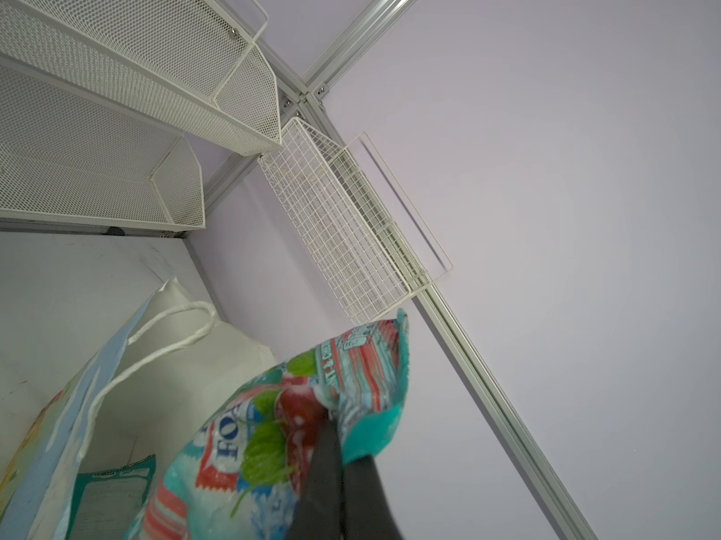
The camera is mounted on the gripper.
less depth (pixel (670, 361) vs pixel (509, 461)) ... pixel (670, 361)
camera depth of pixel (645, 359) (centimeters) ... 42.3
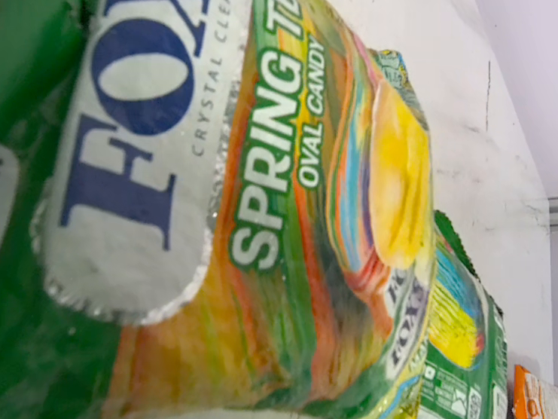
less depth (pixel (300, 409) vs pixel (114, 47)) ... pixel (114, 47)
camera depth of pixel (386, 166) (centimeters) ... 13.0
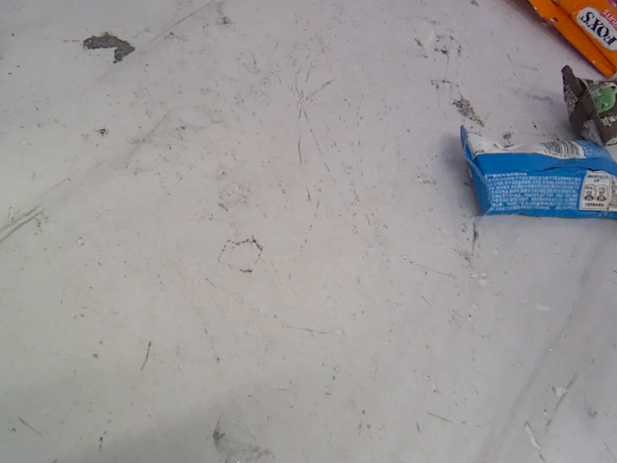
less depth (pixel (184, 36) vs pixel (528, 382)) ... pixel (528, 382)
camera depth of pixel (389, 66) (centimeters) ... 38.1
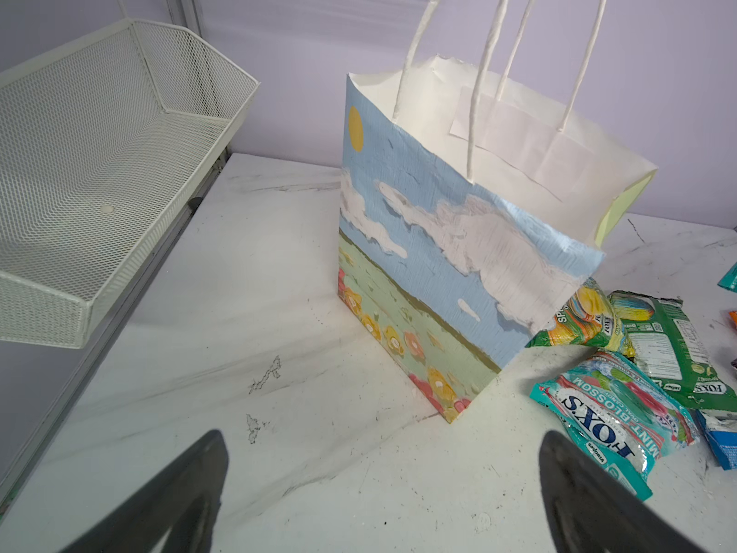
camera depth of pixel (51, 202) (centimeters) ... 29.9
